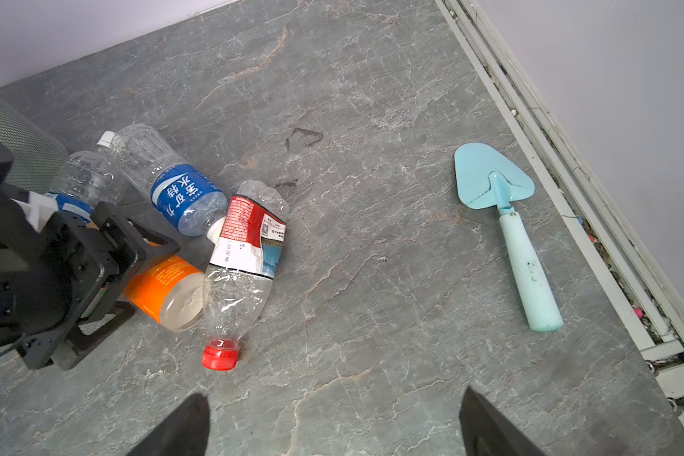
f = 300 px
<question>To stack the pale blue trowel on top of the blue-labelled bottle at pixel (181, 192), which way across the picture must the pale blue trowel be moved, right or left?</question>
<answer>Left</answer>
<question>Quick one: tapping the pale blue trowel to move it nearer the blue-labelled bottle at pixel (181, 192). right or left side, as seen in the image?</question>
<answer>Right</answer>
